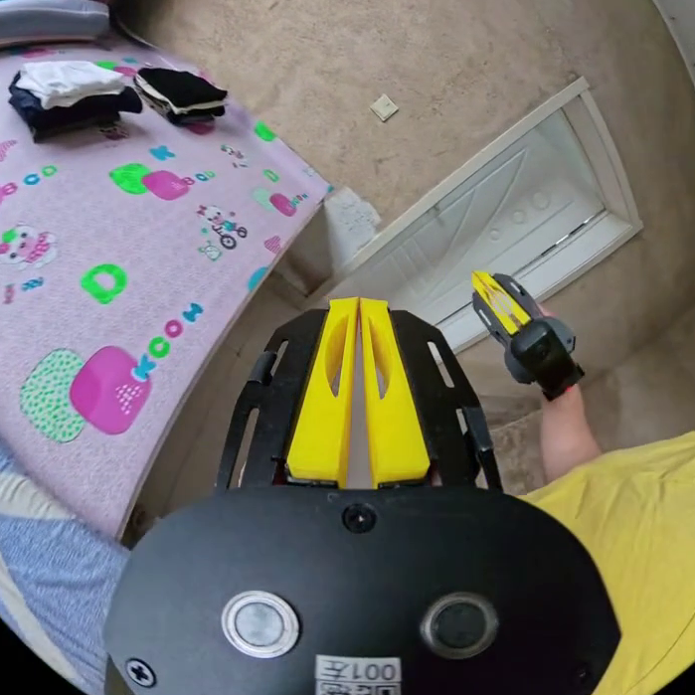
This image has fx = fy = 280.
### Please compute the straight-line distance between the point at column 176, row 242 and the point at column 284, row 192. Report lengths in cm. A rough figure will do.
80 cm

### Please compute the straight-line distance between the point at column 515, row 73 and the point at column 203, row 141. Report lengths in cm. A rough figure will do.
168 cm

### Please compute the straight-line distance between the point at column 466, row 524 and the point at column 187, row 181. Report lengths in cm. A rough figure will do.
118 cm

### Is it the point at column 203, row 141 or the point at column 284, row 192 that's farther from the camera?
the point at column 284, row 192

### Depth to the point at column 466, row 524, please. Report lengths in cm. A rough figure will do.
5 cm

### please estimate depth for the point at column 176, row 242
Report lengths in cm. A rough figure will do.
71 cm

### The point at column 440, row 155 closer than 200 cm to the lens? Write 1 for yes and 0 for no.
1

